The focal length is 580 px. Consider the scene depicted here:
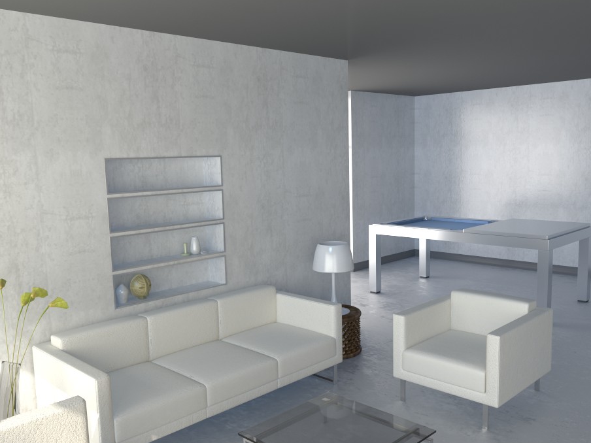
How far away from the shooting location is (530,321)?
3.63m

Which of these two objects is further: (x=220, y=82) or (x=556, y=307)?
(x=556, y=307)

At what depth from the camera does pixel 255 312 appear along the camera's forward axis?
14.3 ft

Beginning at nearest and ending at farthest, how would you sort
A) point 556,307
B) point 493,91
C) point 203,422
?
point 203,422
point 556,307
point 493,91

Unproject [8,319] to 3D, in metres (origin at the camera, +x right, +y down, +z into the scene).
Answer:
(-1.65, 0.56, 3.33)

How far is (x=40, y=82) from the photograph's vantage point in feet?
11.1

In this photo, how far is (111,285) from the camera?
3.78m

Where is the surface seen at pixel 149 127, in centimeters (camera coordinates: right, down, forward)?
(-98, -63, 390)

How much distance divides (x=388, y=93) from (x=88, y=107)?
18.5ft

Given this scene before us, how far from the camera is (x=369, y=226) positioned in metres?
6.82

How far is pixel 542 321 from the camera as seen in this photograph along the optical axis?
3.77 m

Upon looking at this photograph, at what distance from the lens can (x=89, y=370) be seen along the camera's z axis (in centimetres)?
298

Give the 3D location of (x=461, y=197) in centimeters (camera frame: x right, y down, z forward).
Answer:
(246, -35, 858)

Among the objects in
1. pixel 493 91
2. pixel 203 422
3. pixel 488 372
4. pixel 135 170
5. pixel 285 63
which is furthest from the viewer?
pixel 493 91

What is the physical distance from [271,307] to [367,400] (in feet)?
3.43

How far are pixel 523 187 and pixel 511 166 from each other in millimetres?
330

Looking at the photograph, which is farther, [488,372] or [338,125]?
[338,125]

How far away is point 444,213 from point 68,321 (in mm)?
6424

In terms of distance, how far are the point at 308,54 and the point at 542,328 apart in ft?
9.33

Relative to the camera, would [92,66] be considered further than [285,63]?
No

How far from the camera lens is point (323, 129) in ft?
16.8

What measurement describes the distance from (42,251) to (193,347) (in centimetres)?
117

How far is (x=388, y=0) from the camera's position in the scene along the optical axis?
127 inches
